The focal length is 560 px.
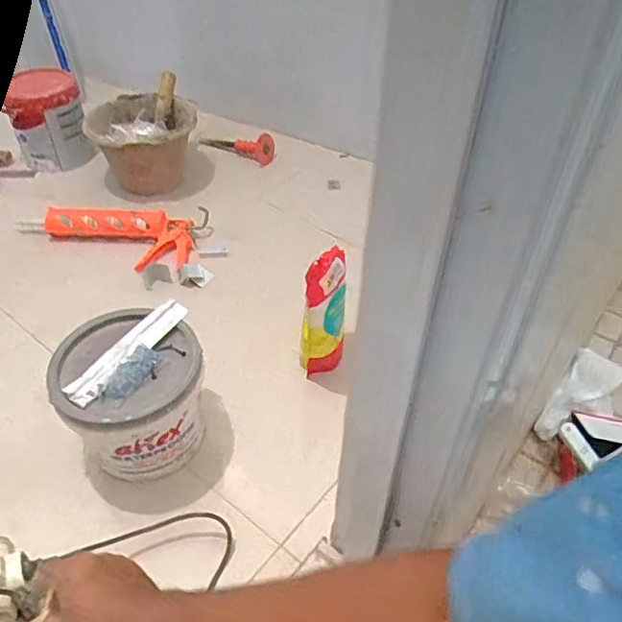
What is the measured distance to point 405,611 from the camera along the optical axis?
0.370m

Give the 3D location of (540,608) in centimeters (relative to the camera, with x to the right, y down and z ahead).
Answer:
(10.7, 13.8, 26.1)

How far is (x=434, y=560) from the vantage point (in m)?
0.385

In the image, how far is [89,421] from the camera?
69.2cm

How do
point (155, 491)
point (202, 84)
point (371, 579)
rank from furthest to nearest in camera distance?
point (202, 84) > point (155, 491) > point (371, 579)

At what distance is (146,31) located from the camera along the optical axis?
149.5 cm

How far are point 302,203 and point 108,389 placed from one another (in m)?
0.731

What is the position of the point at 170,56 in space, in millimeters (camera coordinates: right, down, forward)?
(-385, -699, 1538)

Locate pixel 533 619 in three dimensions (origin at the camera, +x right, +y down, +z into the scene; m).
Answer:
(0.104, 0.145, 0.263)

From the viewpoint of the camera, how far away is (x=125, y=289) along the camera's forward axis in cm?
109.7

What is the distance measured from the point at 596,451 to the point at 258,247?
76.4 cm

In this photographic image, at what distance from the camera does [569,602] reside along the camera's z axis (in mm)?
247

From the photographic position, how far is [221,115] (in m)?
1.654

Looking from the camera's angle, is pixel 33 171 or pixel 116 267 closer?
pixel 116 267

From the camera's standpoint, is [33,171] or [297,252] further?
[33,171]

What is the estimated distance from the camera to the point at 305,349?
92.5 centimetres

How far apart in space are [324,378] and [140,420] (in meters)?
0.346

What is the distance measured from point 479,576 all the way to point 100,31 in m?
1.719

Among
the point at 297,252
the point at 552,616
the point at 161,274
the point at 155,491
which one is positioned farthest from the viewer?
the point at 297,252

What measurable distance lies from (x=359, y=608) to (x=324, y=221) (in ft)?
3.231

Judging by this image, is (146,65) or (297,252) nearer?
(297,252)

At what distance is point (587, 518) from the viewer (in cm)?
24.7

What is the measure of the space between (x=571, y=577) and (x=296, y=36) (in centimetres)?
110.7
